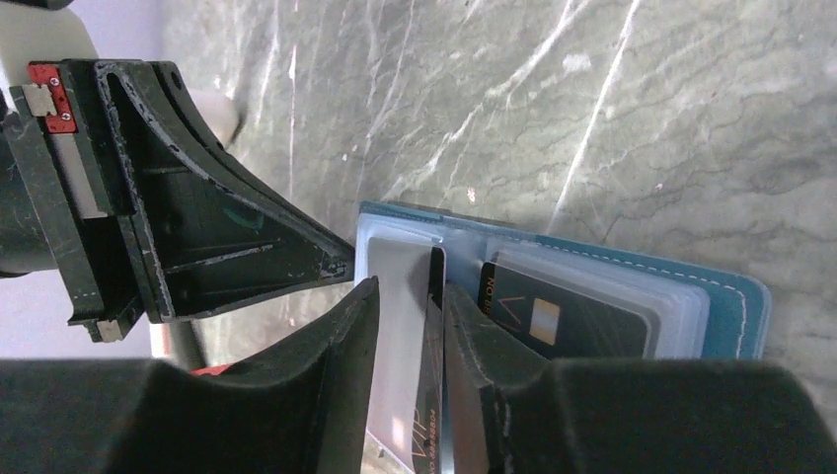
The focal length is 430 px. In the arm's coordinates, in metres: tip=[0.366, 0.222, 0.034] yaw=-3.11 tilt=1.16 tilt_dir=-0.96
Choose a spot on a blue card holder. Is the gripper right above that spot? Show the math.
Blue card holder: at (469, 239)
Where the gripper would land: (419, 287)
Error right in the picture ≈ 0.019 m
Error up in the picture ≈ 0.017 m
Picture right, in the arm's axes = (cos(yaw), sin(yaw)) = (cos(-3.11), sin(-3.11)) = (-1.000, -0.032)
Picture up, in the arm's axes = (-sin(yaw), cos(yaw)) = (0.032, -1.000)
Move = error right · picture right + error up · picture up = 0.019 · (-1.000, -0.032) + 0.017 · (0.032, -1.000) = (-0.018, -0.018) m
Target = tip + move = (0.366, 0.222) + (-0.018, -0.018) = (0.348, 0.204) m
Distance to move = √((-0.018)² + (-0.018)²) = 0.025 m
Lined up (within 0.02 m)? 0.025 ≥ 0.02, so no
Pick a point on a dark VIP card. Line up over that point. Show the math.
Dark VIP card: at (565, 325)
Where the gripper would land: (419, 287)
Error right in the picture ≈ 0.057 m
Error up in the picture ≈ -0.004 m
Picture right, in the arm's axes = (cos(yaw), sin(yaw)) = (cos(-3.11), sin(-3.11)) = (-1.000, -0.032)
Picture up, in the arm's axes = (-sin(yaw), cos(yaw)) = (0.032, -1.000)
Move = error right · picture right + error up · picture up = 0.057 · (-1.000, -0.032) + (-0.004) · (0.032, -1.000) = (-0.057, 0.002) m
Target = tip + move = (0.366, 0.222) + (-0.057, 0.002) = (0.309, 0.224) m
Distance to move = √((-0.057)² + 0.002²) = 0.057 m
Lined up to begin with (within 0.02 m)? 0.057 ≥ 0.02, so no
